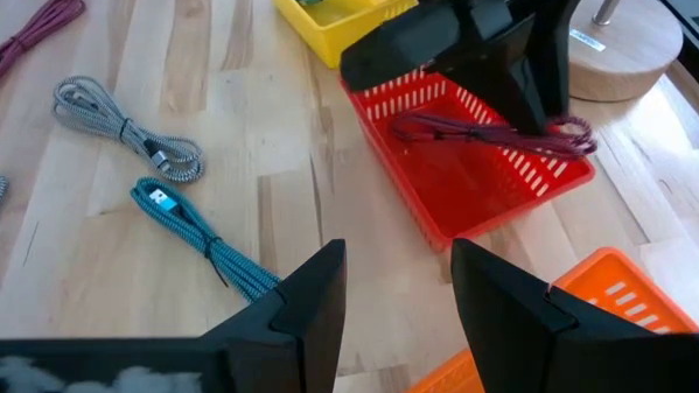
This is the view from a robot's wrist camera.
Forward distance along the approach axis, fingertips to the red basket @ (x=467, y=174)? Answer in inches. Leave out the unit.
7.4
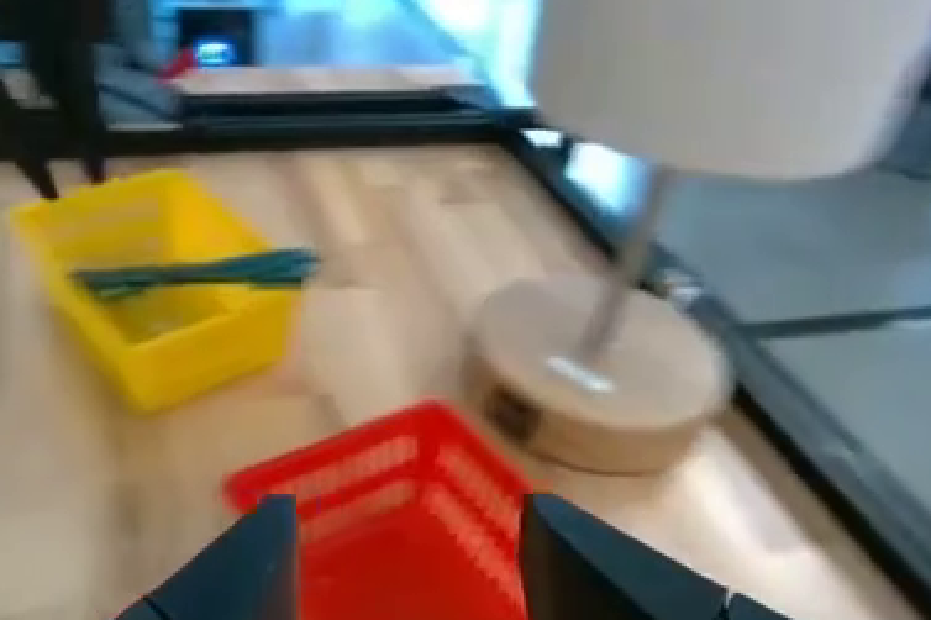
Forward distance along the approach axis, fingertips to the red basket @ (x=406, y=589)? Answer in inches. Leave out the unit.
8.0
